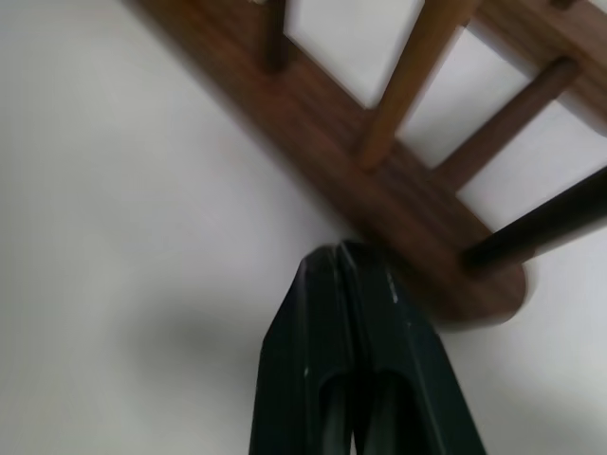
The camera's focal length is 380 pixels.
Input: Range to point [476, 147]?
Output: approx. 123 millimetres
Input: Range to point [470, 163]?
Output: approx. 120 millimetres
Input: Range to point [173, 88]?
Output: approx. 124 millimetres
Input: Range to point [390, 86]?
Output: approx. 80 millimetres
